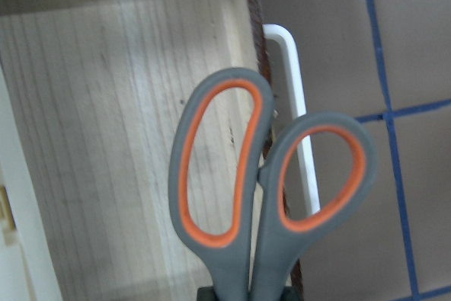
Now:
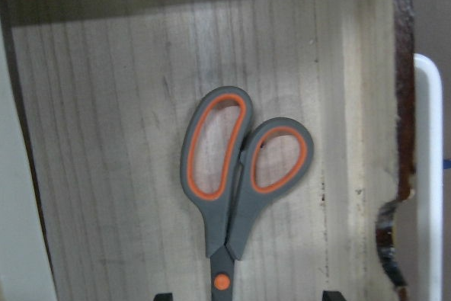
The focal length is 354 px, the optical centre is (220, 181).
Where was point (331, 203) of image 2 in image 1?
[236, 140]
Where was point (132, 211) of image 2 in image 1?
[85, 158]
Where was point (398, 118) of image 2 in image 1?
[260, 62]
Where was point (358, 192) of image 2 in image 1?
hidden
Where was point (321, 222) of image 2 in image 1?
[233, 158]
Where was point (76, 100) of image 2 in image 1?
[33, 73]
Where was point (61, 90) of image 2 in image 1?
[20, 66]
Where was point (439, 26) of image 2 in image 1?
[317, 16]
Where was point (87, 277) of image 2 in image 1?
[52, 215]
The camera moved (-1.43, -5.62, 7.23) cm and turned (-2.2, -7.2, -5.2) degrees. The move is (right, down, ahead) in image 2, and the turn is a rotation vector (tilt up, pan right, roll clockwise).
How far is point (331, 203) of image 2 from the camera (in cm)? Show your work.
In image 1: (236, 140)
Lens distortion: small
With the camera's turn undone = (236, 140) rotated by (2.2, 7.2, 5.2) degrees = (286, 129)
Parallax in y = 129 - 203 = -74 px
Pixels from centre = 129 - 181 = -52 px
Depth = (focal length * move down - pixels from centre * move ahead) / parallax = (354 * (-5.62) - (-52) * 7.23) / (-74) = (-1989.48 - (-375.96)) / (-74) = -1613.52 / (-74) = 21.8 cm
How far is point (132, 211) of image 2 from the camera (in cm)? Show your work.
In image 1: (85, 158)
Lens distortion: small
With the camera's turn undone = (85, 158) rotated by (2.2, 7.2, 5.2) degrees = (137, 136)
Parallax in y = 136 - 211 = -75 px
Pixels from centre = 136 - 181 = -45 px
Depth = (focal length * move down - pixels from centre * move ahead) / parallax = (354 * (-5.62) - (-45) * 7.23) / (-75) = (-1989.48 - (-325.35)) / (-75) = -1664.13 / (-75) = 22.2 cm
